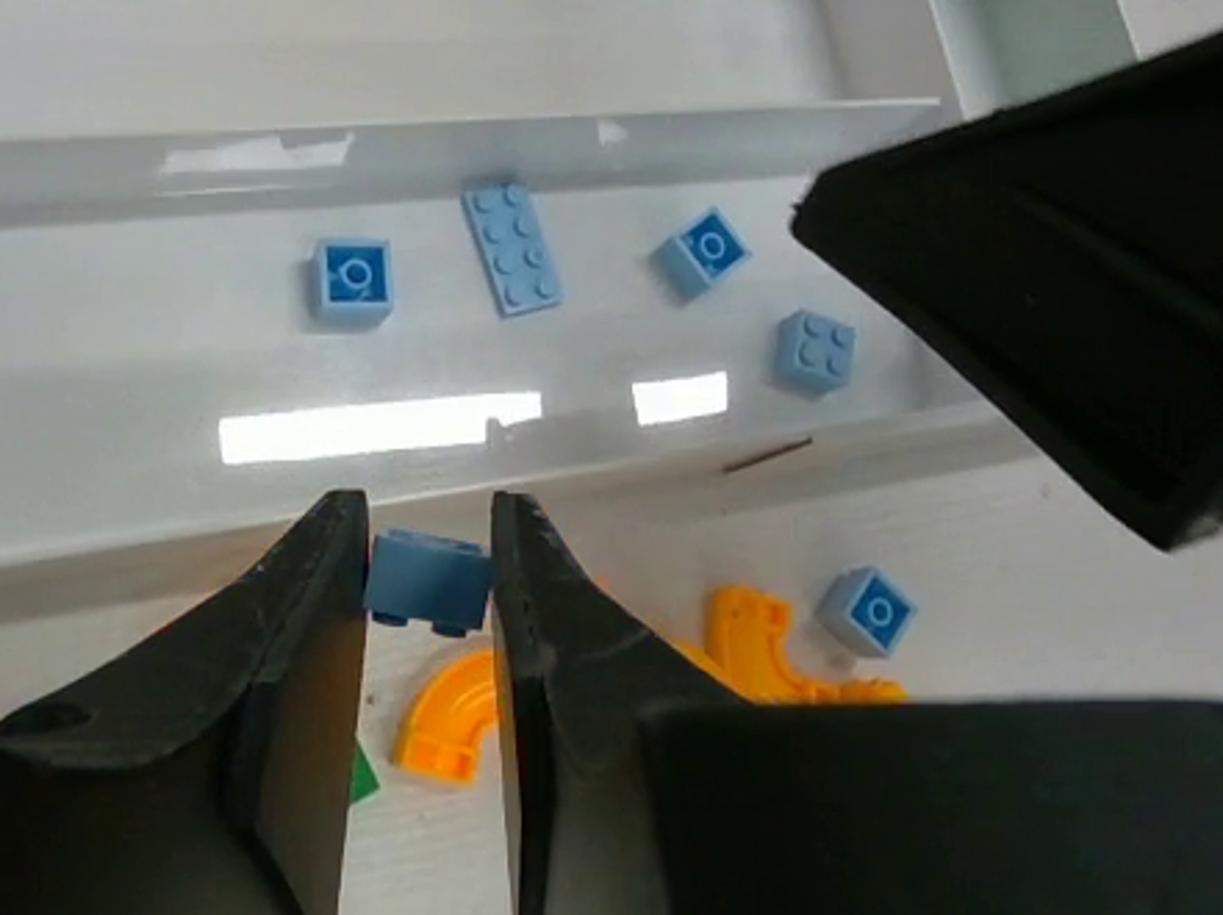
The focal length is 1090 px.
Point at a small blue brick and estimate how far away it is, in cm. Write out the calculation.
Pixel: (503, 223)
Edges: (491, 186), (534, 309)
Apparent size = √((534 − 491)² + (309 − 186)²) = 130 px
True size ≈ 3.2 cm
Depth = focal length × true size / apparent size = 1090 × 3.2 / 130 = 26.8 cm
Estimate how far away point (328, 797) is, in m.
0.099
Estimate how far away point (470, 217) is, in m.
0.260
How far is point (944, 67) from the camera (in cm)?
27.1
